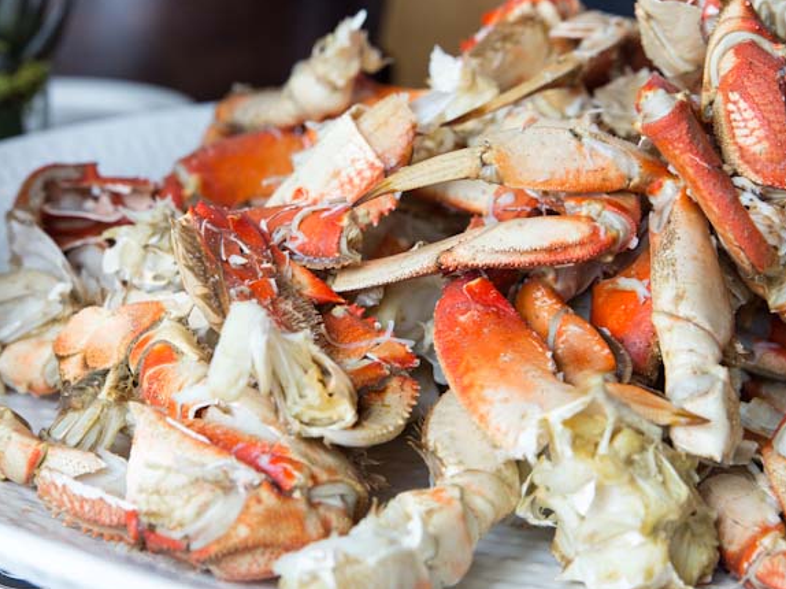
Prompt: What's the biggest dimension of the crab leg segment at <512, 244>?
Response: My estimate is 0.102 m.

